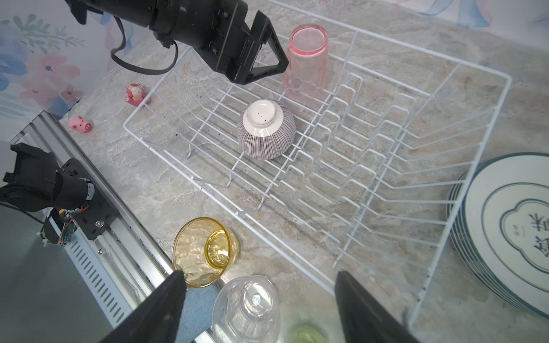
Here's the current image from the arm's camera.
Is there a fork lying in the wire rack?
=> No, there isn't.
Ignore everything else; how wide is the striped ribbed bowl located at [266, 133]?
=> roughly 9.8 cm
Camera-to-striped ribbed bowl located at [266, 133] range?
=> roughly 31.7 cm
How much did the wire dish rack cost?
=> The photo can't show what the rack cost.
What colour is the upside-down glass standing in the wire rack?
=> Pink.
